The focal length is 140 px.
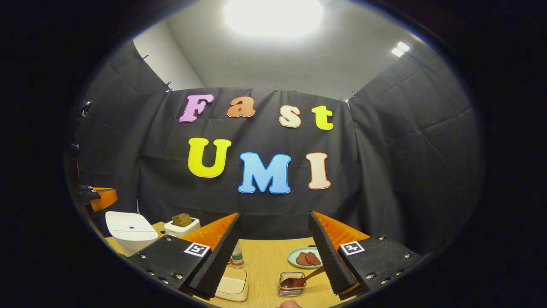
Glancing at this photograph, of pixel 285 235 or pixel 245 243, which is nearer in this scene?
pixel 245 243

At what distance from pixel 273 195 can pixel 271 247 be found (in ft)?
1.267

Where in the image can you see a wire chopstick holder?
[291, 285]

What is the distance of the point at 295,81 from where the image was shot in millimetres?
2197

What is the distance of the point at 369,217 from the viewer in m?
0.643

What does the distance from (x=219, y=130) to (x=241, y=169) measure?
1.229ft

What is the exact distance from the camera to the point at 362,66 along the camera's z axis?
1430 mm

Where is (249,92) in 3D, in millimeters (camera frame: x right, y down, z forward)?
(-227, -665, 1116)

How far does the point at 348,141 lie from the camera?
100.6cm

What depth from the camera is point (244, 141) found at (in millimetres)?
957

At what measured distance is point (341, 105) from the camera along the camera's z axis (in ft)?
3.970

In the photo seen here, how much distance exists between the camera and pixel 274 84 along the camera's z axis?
2.361 metres

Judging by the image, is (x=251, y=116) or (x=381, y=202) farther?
(x=251, y=116)

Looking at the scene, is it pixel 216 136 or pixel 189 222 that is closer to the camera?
pixel 189 222

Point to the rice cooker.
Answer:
[130,229]

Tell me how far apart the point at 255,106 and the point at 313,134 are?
546 millimetres

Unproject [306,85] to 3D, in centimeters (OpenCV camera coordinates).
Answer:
(62.1, -155.3, 226.9)

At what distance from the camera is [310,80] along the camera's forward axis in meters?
2.107

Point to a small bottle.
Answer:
(236,258)

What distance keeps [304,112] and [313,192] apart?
757mm
